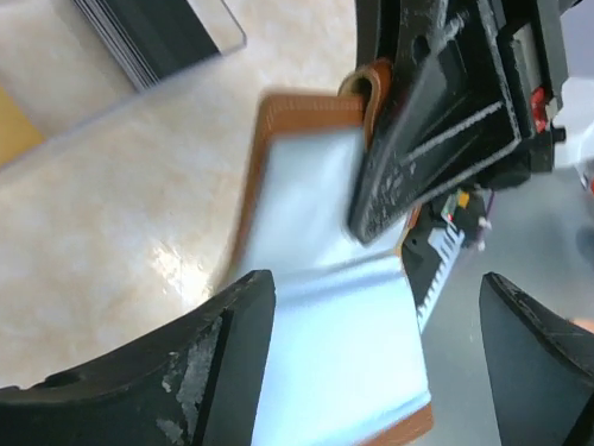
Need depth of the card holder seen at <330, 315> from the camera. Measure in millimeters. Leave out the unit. 201
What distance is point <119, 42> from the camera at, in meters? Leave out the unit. 0.346
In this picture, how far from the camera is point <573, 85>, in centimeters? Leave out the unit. 38.9
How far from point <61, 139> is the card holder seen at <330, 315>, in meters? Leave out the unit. 0.221
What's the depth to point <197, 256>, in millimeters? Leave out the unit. 377
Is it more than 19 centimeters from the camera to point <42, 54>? Yes.
